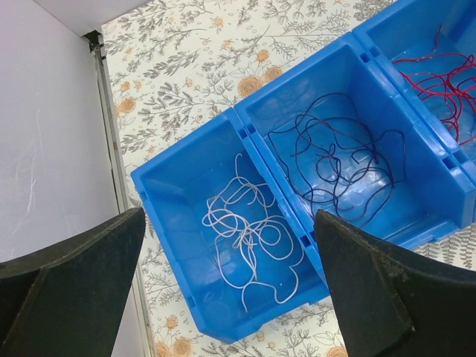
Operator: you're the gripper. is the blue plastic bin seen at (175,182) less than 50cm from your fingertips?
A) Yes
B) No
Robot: A
